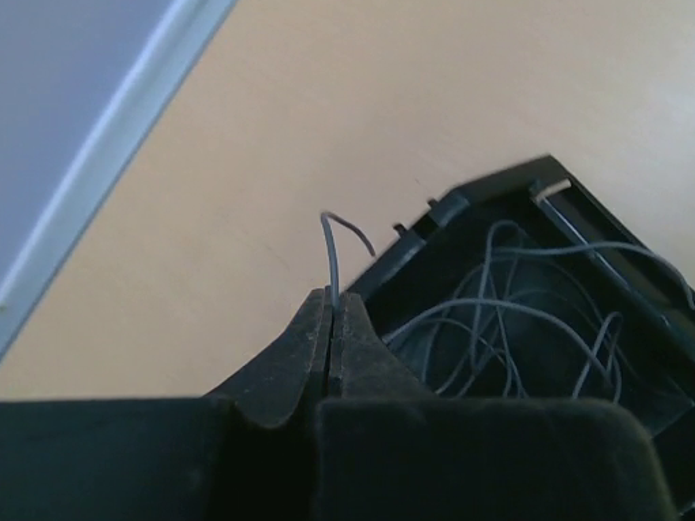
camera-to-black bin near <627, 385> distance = 215 mm
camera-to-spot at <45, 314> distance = 347 mm
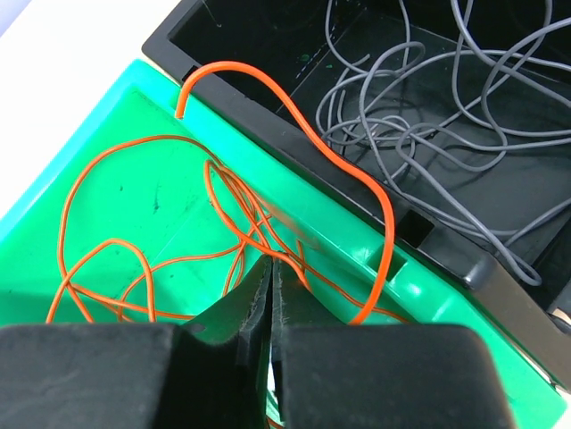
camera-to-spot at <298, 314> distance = 83 mm
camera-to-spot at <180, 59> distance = 187 mm
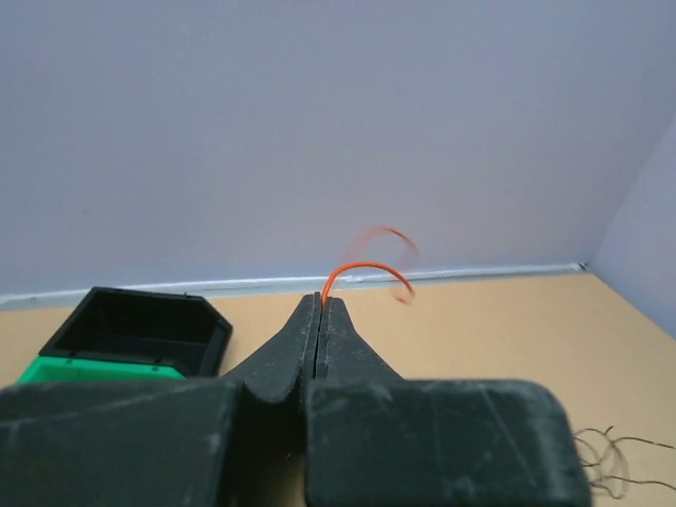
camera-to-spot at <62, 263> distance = 608 mm
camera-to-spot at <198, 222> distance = 625 mm
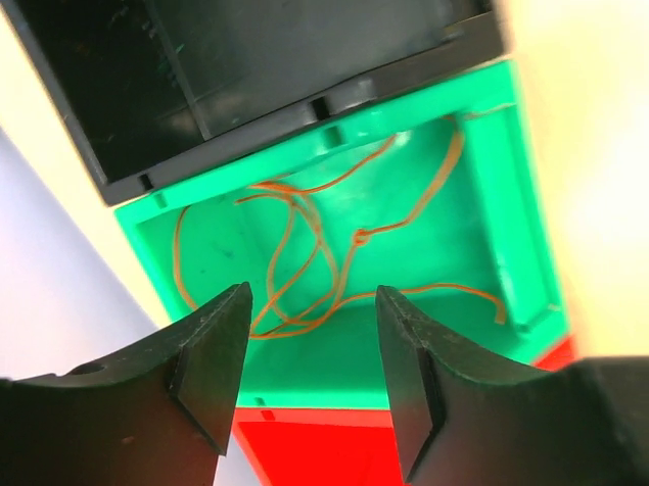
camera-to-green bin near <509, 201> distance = 158 mm
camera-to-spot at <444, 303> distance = 222 mm
